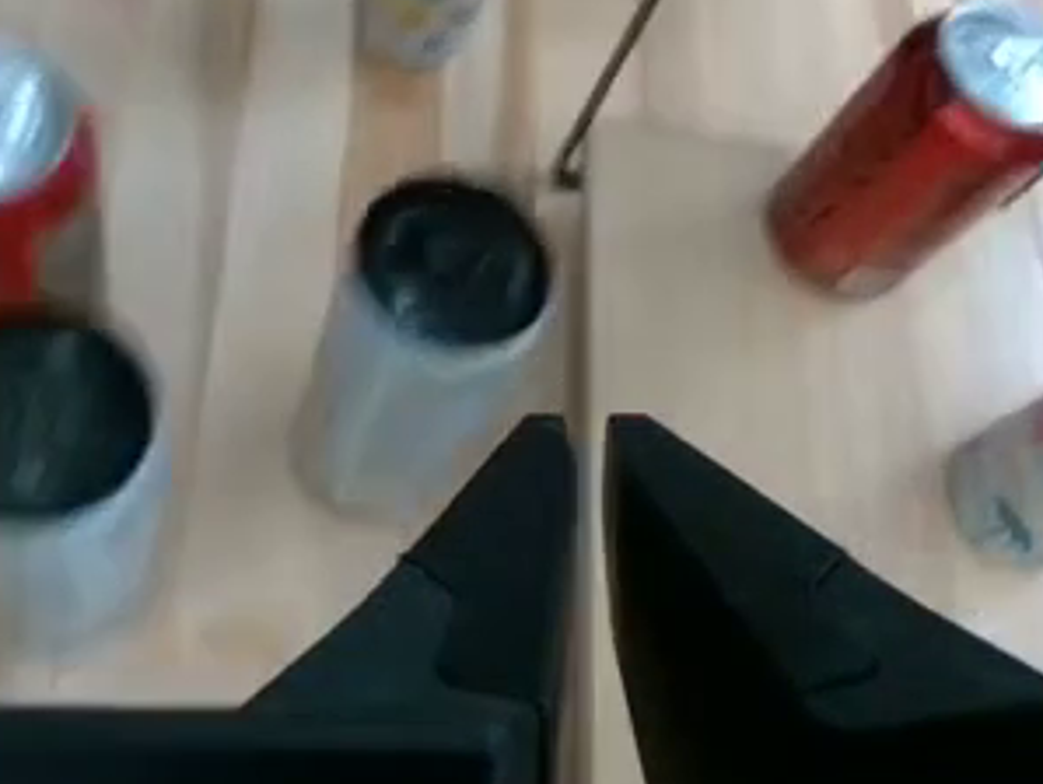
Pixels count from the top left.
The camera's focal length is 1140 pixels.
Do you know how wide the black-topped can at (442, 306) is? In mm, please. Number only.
56
